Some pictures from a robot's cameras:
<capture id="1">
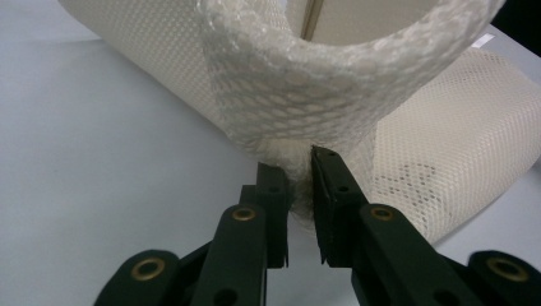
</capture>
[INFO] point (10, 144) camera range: 16.0 cm.
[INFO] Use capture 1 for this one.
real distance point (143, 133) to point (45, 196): 6.4 cm.
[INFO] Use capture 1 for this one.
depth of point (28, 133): 16.7 cm.
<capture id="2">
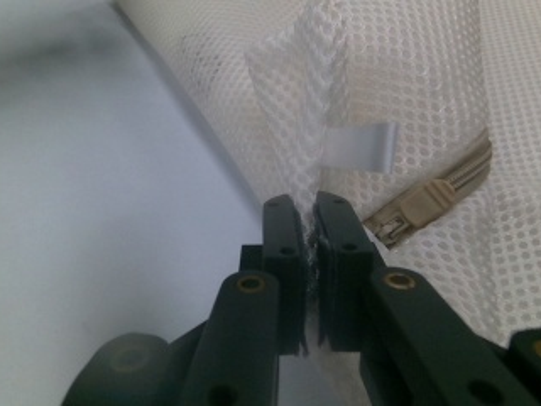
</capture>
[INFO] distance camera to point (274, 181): 13.8 cm.
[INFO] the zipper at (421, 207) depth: 12.7 cm.
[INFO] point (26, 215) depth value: 17.4 cm.
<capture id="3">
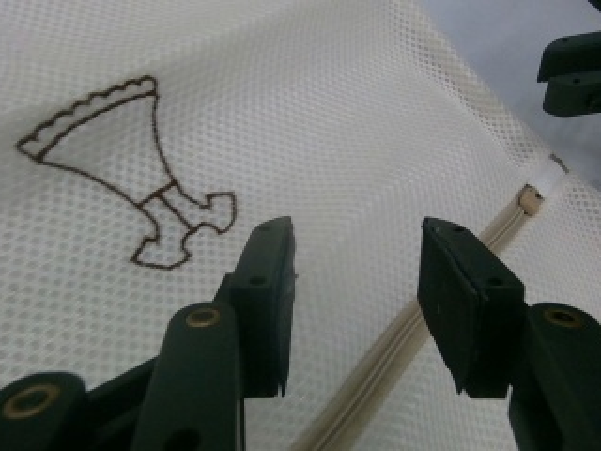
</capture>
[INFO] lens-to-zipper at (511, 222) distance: 20.7 cm.
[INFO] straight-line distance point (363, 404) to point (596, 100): 18.8 cm.
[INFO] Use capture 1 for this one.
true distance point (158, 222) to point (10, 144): 9.9 cm.
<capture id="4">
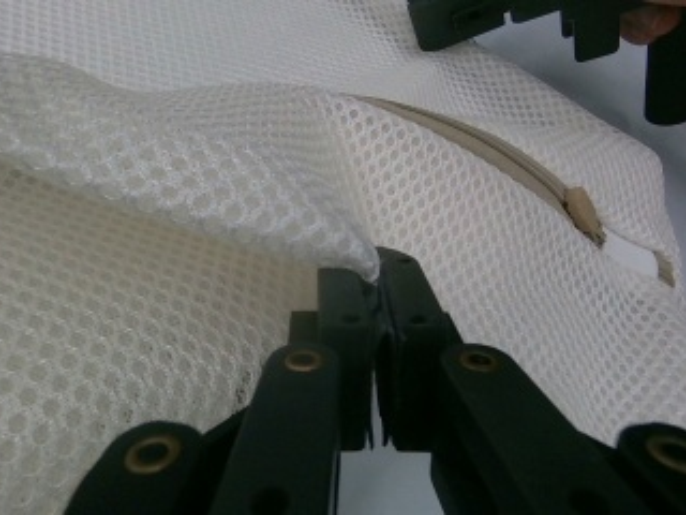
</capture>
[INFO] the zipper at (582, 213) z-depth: 19.3 cm.
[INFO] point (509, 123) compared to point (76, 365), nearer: Point (76, 365).
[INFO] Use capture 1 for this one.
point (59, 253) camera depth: 13.7 cm.
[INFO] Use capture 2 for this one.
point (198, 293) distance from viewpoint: 13.5 cm.
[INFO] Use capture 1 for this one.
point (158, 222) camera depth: 15.6 cm.
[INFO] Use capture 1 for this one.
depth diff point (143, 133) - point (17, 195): 4.0 cm.
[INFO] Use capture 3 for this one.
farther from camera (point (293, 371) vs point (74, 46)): Point (74, 46).
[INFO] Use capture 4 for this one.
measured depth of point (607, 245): 19.2 cm.
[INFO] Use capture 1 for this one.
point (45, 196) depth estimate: 14.9 cm.
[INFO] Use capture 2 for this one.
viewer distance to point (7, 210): 17.9 cm.
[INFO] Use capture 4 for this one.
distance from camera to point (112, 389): 9.4 cm.
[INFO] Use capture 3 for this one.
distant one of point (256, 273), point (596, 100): Point (596, 100).
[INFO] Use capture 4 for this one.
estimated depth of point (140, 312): 10.6 cm.
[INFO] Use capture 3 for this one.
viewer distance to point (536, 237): 20.2 cm.
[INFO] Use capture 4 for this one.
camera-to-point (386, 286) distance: 9.2 cm.
